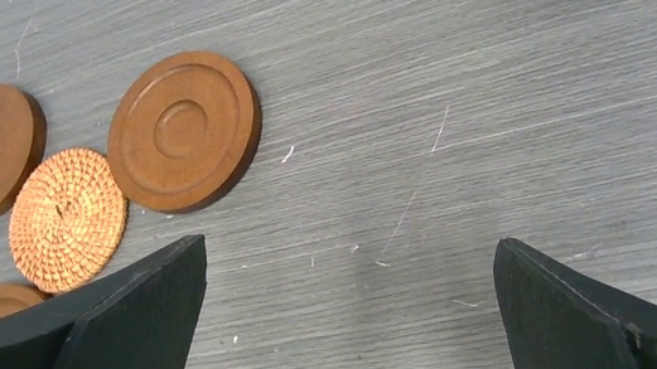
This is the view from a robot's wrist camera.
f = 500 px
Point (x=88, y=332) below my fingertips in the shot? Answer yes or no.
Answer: Yes
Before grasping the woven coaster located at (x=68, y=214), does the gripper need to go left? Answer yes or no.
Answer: Yes
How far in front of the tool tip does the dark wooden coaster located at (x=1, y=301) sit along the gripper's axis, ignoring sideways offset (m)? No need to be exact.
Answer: 0.07 m
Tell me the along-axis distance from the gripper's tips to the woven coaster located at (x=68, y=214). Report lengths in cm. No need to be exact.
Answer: 12 cm
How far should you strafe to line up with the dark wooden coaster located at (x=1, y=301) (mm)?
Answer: 234 mm left
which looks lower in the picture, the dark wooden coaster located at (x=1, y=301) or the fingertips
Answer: The dark wooden coaster located at (x=1, y=301)
